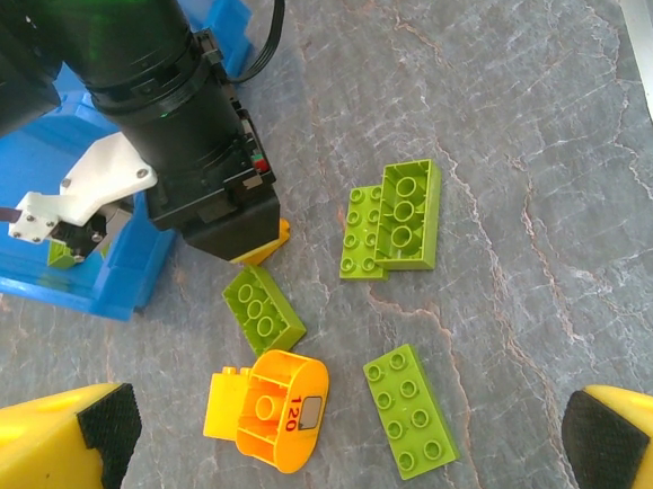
Suppose you trimmed away the left half of the picture. Would most of the blue bin located at column 32, row 160 remain? Answer in JSON.
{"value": "no"}
Reading the objects left to right like words in a sentence, does the lime green brick located at column 423, row 445 come after or before the orange lego located at column 265, row 408? Answer in JSON.
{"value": "after"}
Slicing the image top to bottom at a point between the lime green brick located at column 423, row 445 and the orange lego located at column 265, row 408, would the orange lego located at column 265, row 408 be in the right or left half? Answer in JSON.
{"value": "left"}
